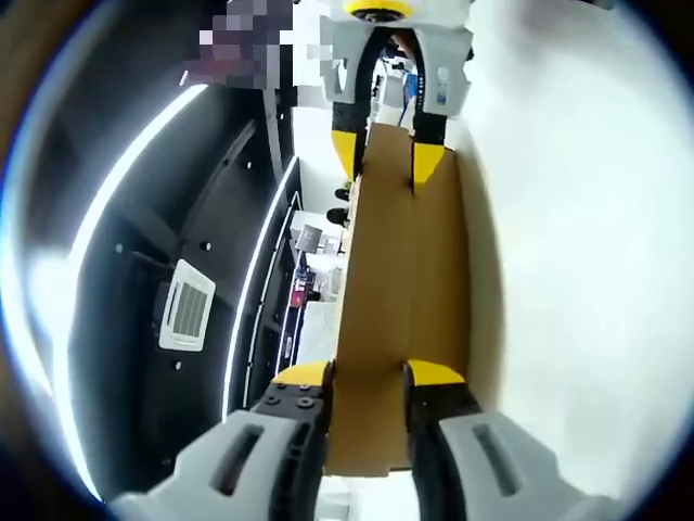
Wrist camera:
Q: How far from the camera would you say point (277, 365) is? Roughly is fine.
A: About 508 centimetres
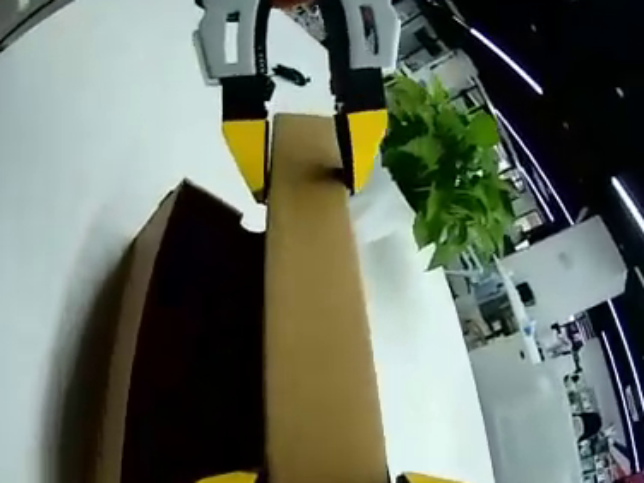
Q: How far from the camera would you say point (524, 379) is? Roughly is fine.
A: About 87 centimetres
